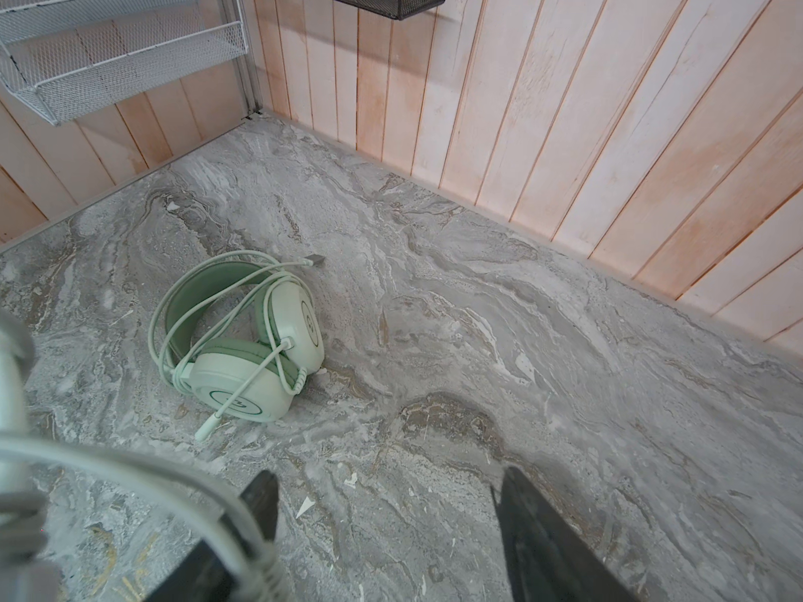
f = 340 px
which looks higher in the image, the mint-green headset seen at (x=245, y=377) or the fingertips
The mint-green headset seen at (x=245, y=377) is higher in the image.
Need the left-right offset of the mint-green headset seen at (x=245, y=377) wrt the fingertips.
The arm's lateral step to align the jaws with the mint-green headset seen at (x=245, y=377) is 121 millimeters to the left.
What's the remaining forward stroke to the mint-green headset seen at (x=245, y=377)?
Looking down the gripper's axis, the fingertips are behind the mint-green headset seen at (x=245, y=377) by 174 millimeters.
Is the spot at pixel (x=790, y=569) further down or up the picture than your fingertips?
The spot at pixel (x=790, y=569) is further down in the picture.
